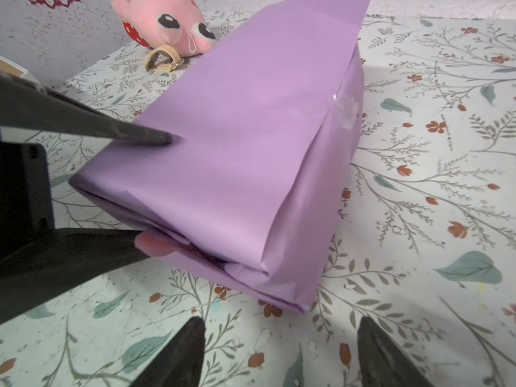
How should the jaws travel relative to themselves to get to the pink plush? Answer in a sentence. The fingertips will meet the pink plush after a gripper-frame move of 6.6 inches to the left, 6.0 inches up and 13.1 inches forward.
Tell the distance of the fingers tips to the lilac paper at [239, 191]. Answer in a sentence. The lilac paper is located 2.2 inches from the end effector's fingertips.
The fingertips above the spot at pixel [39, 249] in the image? No.
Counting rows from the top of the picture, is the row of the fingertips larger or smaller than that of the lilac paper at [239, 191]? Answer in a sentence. The row number is larger for the fingertips.
